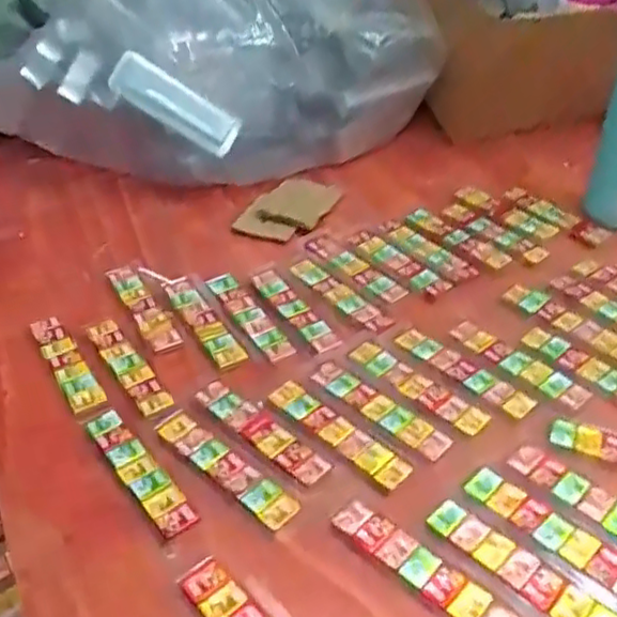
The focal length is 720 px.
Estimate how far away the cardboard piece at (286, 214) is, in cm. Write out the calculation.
Edge pixels: (246, 235), (332, 185)
Real span ≈ 10.4 cm
Apparent span = √((332 − 246)² + (235 − 185)²) = 99 px
Depth = focal length × real span ÷ apparent span = 720 × 10.4 ÷ 99 = 75.6 cm
